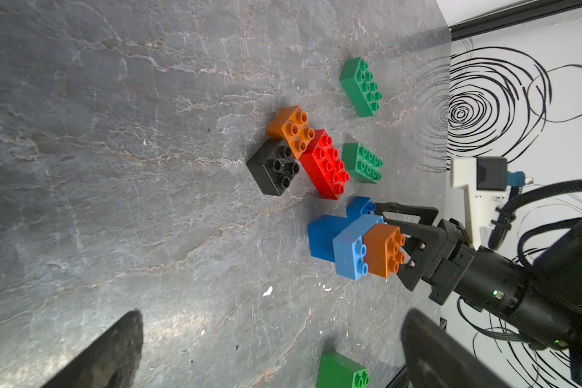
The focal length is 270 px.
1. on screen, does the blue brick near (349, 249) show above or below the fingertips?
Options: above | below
above
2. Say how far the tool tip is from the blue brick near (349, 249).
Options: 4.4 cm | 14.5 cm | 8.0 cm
14.5 cm
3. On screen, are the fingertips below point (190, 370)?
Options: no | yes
no
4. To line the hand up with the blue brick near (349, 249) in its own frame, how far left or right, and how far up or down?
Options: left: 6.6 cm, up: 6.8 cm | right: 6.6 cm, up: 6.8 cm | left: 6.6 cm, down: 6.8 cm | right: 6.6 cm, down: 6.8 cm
right: 6.6 cm, down: 6.8 cm
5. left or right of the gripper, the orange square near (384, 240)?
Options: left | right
right
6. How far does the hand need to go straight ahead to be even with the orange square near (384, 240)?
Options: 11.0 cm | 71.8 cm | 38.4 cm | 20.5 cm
11.0 cm
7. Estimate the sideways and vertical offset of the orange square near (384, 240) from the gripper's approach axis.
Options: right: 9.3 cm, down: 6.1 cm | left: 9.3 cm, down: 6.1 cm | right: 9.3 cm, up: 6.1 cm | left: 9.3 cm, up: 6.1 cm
right: 9.3 cm, down: 6.1 cm
